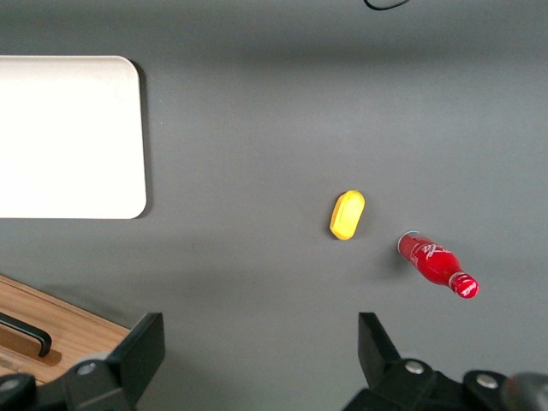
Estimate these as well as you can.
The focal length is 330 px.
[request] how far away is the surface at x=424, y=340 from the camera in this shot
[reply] Roughly 61 centimeters.
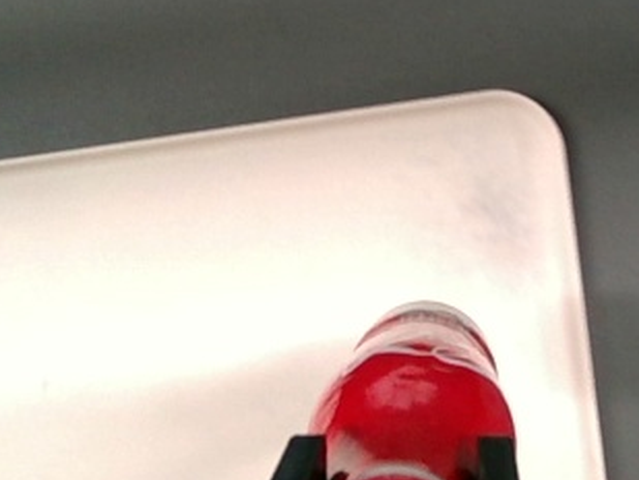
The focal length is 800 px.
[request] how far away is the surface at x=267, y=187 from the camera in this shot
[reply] Roughly 44 centimeters.
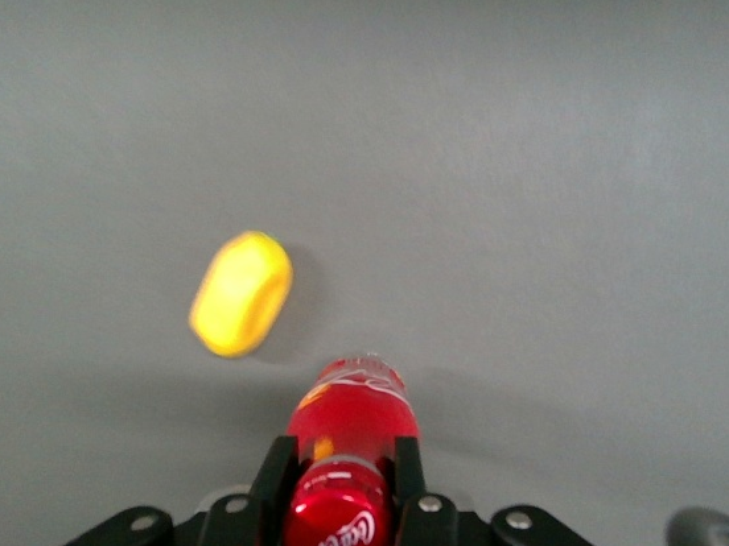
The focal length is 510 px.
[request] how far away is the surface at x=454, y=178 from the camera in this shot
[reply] Roughly 35 centimeters.
